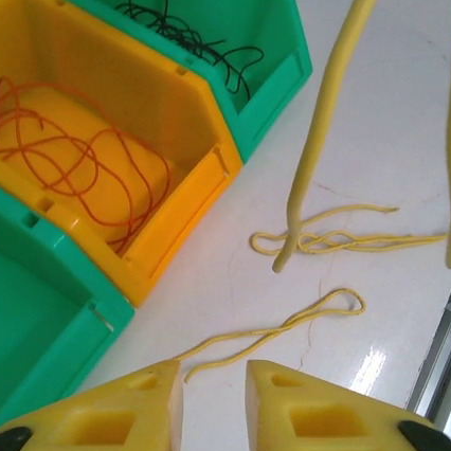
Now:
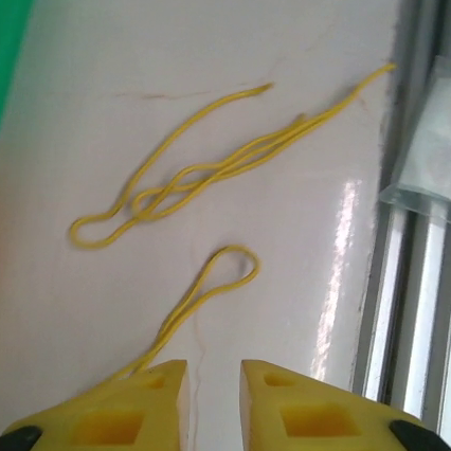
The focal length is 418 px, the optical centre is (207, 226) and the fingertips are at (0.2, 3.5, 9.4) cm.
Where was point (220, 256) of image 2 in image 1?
[340, 293]
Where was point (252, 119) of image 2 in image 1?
[379, 223]
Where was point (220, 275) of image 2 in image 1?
[337, 304]
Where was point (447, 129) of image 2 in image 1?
out of view
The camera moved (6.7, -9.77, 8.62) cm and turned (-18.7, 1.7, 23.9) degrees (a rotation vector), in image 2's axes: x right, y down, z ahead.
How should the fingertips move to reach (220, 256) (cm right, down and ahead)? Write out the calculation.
Same point in image 1: (340, 293)
Lens distortion: small
With the camera's turn undone = (340, 293) rotated by (18.7, -1.7, -23.9) degrees = (317, 101)
Disparity in y = 101 − 256 = -155 px
Pixels from centre = 101 − 226 = -125 px
Depth = (focal length × move down − pixels from centre × move ahead) ÷ disparity = (418 × (-9.77) − (-125) × 8.62) ÷ (-155) = (-4083.86 − (-1077.5)) ÷ (-155) = -3006.36 ÷ (-155) = 19.4 cm
Right of the camera = (x − centre x) × depth ÷ focal length = (220 − 207) × 19.4 ÷ 418 = 0.6 cm
Down from the camera = (y − centre y) × depth ÷ focal length = (256 − 226) × 19.4 ÷ 418 = 1.4 cm
Offset = (right, down, depth) − fingertips = (0.6, 1.4, 19.4) − (0.2, 3.5, 9.4) = (0.4, -2.1, 10.0) cm
Between the fingers? no
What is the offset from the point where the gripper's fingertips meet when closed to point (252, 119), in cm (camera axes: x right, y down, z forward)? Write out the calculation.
Same point in image 1: (379, 223)
Lens distortion: small
With the camera's turn undone = (379, 223) rotated by (18.7, -1.7, -23.9) degrees = (332, 11)
Disparity in y = 11 − 119 = -108 px
Pixels from centre = 11 − 226 = -215 px
Depth = (focal length × move down − pixels from centre × move ahead) ÷ disparity = (418 × (-9.77) − (-215) × 8.62) ÷ (-108) = (-4083.86 − (-1853.3)) ÷ (-108) = -2230.56 ÷ (-108) = 20.7 cm
Right of the camera = (x − centre x) × depth ÷ focal length = (252 − 207) × 20.7 ÷ 418 = 2.2 cm
Down from the camera = (y − centre y) × depth ÷ focal length = (119 − 226) × 20.7 ÷ 418 = -5.3 cm
Offset = (right, down, depth) − fingertips = (2.2, -5.3, 20.7) − (0.2, 3.5, 9.4) = (2.0, -8.8, 11.3) cm
Between the fingers? no
